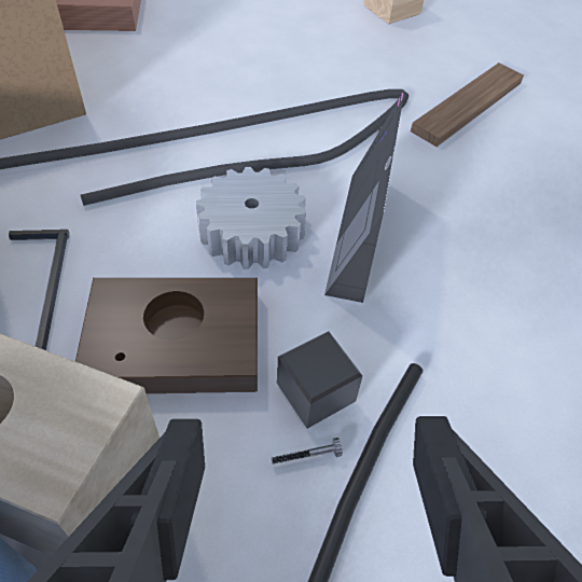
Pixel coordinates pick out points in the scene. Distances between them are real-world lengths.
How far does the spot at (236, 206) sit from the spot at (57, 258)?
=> 3.4 inches
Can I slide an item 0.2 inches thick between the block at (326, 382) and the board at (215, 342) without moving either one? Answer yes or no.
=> yes
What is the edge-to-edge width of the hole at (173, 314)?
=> 1.0 inches
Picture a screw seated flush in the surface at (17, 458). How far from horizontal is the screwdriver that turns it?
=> 90 degrees
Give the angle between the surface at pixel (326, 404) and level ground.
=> 90 degrees
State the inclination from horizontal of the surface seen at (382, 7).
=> 90 degrees
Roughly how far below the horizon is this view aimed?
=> 52 degrees
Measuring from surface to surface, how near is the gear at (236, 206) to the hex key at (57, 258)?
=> 2.4 inches
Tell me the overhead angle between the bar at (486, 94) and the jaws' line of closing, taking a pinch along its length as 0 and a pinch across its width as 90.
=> 46 degrees
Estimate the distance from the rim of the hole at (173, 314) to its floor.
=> 0.4 inches
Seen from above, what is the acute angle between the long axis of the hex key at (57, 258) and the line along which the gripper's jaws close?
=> 85 degrees
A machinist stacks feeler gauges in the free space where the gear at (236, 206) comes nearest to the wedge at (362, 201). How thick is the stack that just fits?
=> 0.7 inches
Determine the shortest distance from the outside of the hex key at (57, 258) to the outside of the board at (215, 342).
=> 0.6 inches
